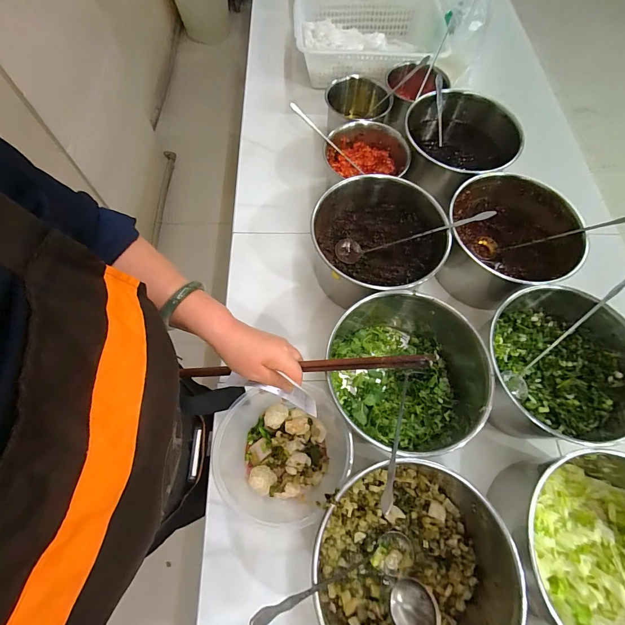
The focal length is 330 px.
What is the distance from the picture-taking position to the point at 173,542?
43.40 inches

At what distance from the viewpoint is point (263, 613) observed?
0.280 metres

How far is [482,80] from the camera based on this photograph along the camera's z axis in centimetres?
89.9

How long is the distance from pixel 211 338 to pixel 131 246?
0.135 metres

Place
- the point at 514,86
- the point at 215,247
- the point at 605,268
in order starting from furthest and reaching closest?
1. the point at 215,247
2. the point at 514,86
3. the point at 605,268

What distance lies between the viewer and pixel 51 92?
45.64 inches

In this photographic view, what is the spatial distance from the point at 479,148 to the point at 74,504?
0.860 meters

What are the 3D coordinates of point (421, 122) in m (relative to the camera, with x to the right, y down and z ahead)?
(0.228, -0.399, 0.699)

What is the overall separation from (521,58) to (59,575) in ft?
4.143

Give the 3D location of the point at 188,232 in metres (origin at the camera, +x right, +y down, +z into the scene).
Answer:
(-0.616, -0.398, 1.648)

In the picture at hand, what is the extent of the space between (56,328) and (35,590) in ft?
0.444

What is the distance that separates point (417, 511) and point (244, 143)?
0.778 m

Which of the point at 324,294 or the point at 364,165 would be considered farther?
the point at 364,165

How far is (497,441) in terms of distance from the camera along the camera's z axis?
52.0 centimetres

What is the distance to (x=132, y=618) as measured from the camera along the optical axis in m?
1.016

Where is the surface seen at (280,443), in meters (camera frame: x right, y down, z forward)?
(-0.045, 0.185, 0.470)

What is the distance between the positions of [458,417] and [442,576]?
200 millimetres

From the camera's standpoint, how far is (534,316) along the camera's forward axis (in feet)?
1.810

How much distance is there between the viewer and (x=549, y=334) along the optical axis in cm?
53.5

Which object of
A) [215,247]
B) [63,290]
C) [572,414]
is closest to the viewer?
[63,290]

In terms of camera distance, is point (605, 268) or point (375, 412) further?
point (605, 268)

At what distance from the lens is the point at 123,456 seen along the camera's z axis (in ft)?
0.716

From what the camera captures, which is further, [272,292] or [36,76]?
[36,76]
